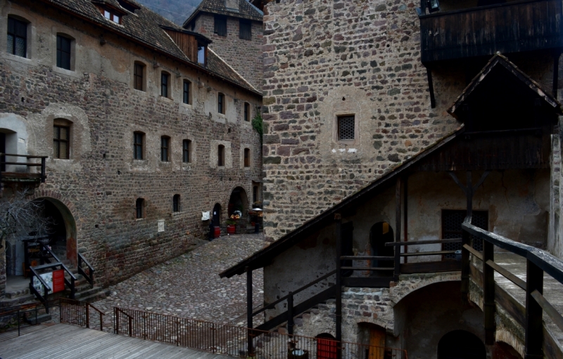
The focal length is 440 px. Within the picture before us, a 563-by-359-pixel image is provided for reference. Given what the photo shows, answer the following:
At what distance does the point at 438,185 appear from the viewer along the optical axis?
31.0 ft

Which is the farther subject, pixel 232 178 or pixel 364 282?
pixel 232 178

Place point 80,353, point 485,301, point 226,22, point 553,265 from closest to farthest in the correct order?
point 553,265 < point 485,301 < point 80,353 < point 226,22

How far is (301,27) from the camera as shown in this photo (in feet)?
36.9

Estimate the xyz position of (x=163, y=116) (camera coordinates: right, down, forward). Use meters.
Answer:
(-5.41, -2.91, 20.20)

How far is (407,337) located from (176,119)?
15212 millimetres

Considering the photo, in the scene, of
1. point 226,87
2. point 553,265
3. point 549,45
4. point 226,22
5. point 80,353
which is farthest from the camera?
point 226,22

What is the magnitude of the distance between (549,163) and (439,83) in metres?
3.05

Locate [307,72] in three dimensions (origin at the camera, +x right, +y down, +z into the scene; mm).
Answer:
(656, -2731, 11242)

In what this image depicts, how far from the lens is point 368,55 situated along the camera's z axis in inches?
416

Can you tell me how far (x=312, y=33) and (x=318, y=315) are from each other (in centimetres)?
685

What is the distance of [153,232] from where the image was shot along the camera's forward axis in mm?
19703

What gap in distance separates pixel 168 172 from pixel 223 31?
14.0 metres

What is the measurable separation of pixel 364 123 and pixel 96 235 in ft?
36.7

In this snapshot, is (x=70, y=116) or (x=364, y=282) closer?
(x=364, y=282)

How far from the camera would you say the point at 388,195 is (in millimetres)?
9703

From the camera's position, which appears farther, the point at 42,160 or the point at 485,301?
the point at 42,160

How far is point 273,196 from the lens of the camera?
38.0 feet

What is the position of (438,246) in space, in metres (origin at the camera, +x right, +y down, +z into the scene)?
(3.37, 1.44, 9.48)

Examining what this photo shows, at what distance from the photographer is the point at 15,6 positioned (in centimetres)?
1325

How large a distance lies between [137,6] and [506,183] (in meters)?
18.0

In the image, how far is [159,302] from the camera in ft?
49.2

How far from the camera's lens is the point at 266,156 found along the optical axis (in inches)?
458
